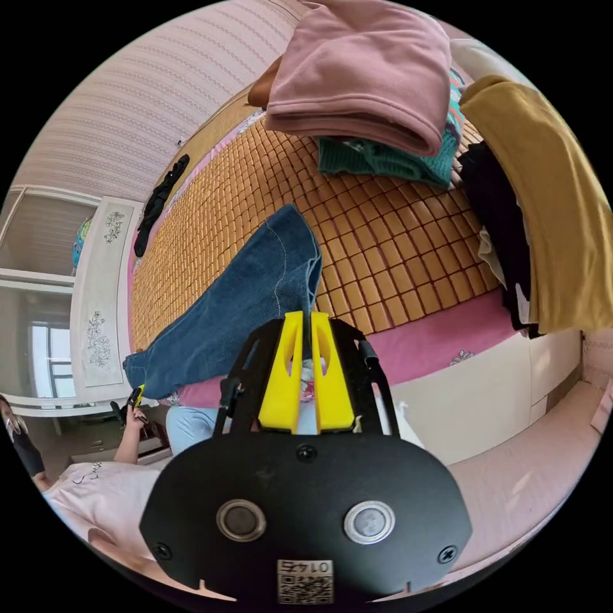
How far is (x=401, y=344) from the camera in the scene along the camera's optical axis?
0.692ft

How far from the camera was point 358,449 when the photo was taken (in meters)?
0.043

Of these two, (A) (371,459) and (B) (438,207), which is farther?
(B) (438,207)

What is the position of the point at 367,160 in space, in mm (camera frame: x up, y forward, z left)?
(232, 207, -93)

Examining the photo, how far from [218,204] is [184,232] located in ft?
0.677

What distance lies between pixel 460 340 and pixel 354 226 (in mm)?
216

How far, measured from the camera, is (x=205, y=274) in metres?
0.414

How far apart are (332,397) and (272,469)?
0.035 metres

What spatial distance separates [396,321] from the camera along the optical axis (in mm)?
212

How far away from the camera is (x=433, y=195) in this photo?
18.5 centimetres

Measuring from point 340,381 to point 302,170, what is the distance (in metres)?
0.382

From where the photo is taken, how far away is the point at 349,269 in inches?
9.60

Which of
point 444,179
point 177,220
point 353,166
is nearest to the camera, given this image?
point 444,179

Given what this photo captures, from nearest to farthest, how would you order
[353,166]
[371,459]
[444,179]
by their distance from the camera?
[371,459] → [444,179] → [353,166]

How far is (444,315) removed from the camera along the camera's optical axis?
7.27 inches

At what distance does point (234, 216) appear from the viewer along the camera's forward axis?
37.8 cm

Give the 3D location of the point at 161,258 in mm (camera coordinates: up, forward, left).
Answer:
(234, 615, 641)

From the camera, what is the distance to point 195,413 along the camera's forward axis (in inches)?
20.69

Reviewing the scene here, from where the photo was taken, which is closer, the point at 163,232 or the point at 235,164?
the point at 235,164

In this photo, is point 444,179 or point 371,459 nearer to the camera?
point 371,459

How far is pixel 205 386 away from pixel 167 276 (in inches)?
17.99

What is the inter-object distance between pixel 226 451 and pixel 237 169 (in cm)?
60.7

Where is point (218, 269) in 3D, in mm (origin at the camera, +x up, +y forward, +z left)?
(101, 383, 206)
